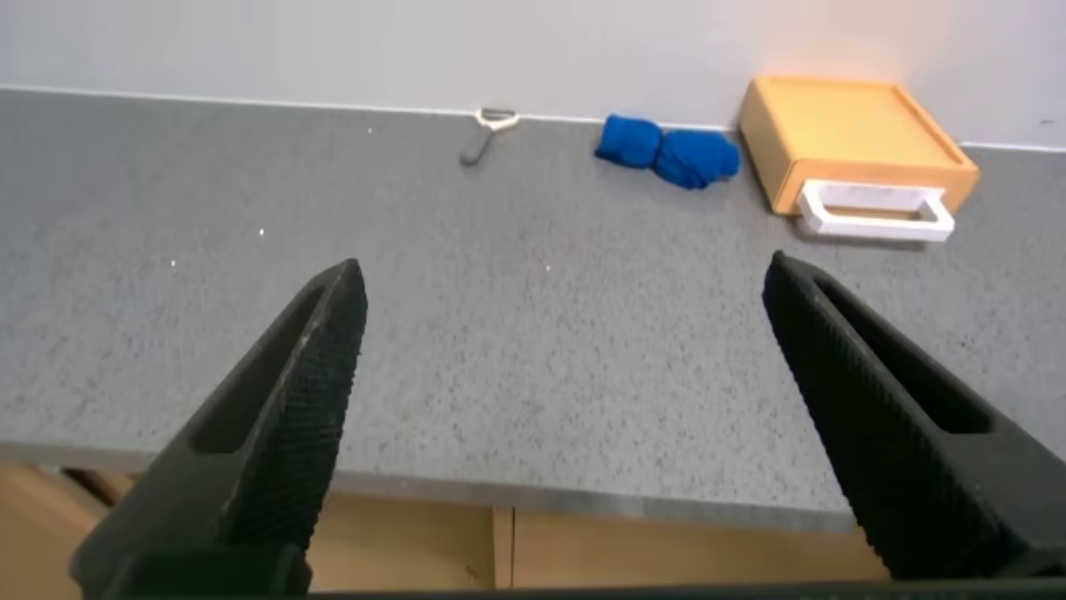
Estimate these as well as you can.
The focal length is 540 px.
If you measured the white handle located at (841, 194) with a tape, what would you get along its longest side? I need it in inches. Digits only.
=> 6.1
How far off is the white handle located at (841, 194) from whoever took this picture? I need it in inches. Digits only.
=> 23.3
